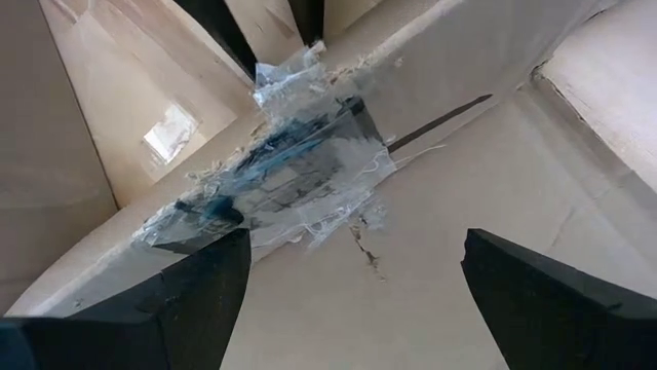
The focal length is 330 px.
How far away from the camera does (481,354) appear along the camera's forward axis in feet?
0.549

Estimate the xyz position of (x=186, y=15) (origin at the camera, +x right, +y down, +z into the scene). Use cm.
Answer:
(-9.8, -11.8, 23.0)

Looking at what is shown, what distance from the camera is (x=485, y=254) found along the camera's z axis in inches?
3.58

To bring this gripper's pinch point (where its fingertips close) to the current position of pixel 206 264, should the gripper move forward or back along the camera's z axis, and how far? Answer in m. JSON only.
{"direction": "back", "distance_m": 0.032}

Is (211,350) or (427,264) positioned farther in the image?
(427,264)

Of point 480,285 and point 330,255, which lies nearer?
point 480,285

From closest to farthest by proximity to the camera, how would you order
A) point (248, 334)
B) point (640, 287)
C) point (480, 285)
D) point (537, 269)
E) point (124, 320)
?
point (124, 320)
point (537, 269)
point (480, 285)
point (640, 287)
point (248, 334)

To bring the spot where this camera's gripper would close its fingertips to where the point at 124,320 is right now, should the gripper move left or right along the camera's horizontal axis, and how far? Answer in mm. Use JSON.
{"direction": "left", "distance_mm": 42}

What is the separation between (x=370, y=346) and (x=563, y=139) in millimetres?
148

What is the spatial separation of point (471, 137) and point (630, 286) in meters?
0.101

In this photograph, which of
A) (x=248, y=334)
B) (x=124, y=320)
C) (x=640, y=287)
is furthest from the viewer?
(x=248, y=334)

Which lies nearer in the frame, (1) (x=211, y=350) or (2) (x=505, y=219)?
(1) (x=211, y=350)

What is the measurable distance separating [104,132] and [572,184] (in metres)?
0.295

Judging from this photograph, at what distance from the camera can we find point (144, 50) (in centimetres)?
23.7

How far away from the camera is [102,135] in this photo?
23.8 cm

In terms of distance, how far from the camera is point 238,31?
0.176 m

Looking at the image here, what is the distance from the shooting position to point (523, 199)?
0.558 feet

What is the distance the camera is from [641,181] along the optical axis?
0.158 meters

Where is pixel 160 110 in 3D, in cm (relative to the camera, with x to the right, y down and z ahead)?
(-11.4, -5.2, 22.7)

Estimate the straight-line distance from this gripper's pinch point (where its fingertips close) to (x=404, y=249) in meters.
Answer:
0.081

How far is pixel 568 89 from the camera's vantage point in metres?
0.169

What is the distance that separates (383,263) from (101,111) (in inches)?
8.87

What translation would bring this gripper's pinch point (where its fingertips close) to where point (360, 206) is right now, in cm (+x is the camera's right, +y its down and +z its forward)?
(0.9, -0.7, 7.8)

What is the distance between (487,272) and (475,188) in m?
0.096

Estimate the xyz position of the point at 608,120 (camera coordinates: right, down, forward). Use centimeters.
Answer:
(14.0, -3.2, 16.4)

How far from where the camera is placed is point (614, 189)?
0.526 ft

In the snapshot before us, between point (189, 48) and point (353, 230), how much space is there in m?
0.166
